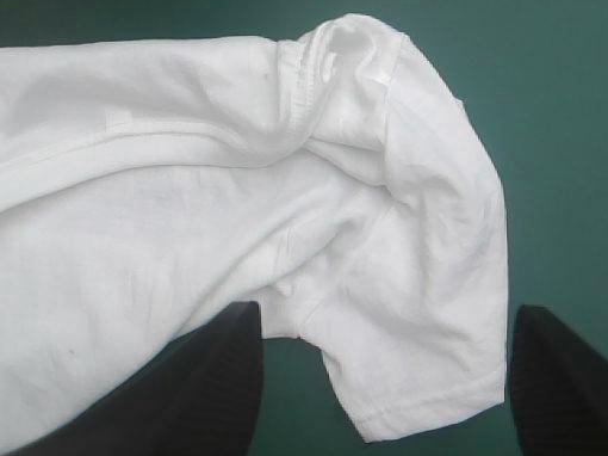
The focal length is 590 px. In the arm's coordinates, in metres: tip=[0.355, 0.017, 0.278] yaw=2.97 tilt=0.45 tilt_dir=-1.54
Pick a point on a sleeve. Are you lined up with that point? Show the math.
Sleeve: at (407, 325)
Spot straight below the gripper: (414, 278)
Offset right in the picture ≈ -0.003 m
Offset up in the picture ≈ -0.025 m
Picture right, in the arm's axes = (cos(yaw), sin(yaw)) = (cos(2.97), sin(2.97)) = (-0.985, 0.171)
Picture up, in the arm's axes = (-sin(yaw), cos(yaw)) = (-0.171, -0.985)
Move = offset right · picture right + offset up · picture up = -0.003 · (-0.985, 0.171) + (-0.025) · (-0.171, -0.985) = (0.007, 0.024) m
Target = tip + move = (0.355, 0.017) + (0.007, 0.024) = (0.362, 0.041) m
Distance to move = √(0.007² + 0.024²) = 0.025 m
Lined up (within 0.02 m)? 0.025 ≥ 0.02, so no
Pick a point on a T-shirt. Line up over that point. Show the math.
T-shirt: at (311, 177)
Spot straight below the gripper: (414, 278)
Offset right in the picture ≈ -0.056 m
Offset up in the picture ≈ 0.052 m
Picture right, in the arm's axes = (cos(yaw), sin(yaw)) = (cos(2.97), sin(2.97)) = (-0.985, 0.171)
Picture up, in the arm's axes = (-sin(yaw), cos(yaw)) = (-0.171, -0.985)
Move = offset right · picture right + offset up · picture up = -0.056 · (-0.985, 0.171) + 0.052 · (-0.171, -0.985) = (0.046, -0.061) m
Target = tip + move = (0.355, 0.017) + (0.046, -0.061) = (0.401, -0.044) m
Distance to move = √(0.046² + (-0.061)²) = 0.076 m
Lined up before the move (within 0.02 m)? 0.076 ≥ 0.02, so no
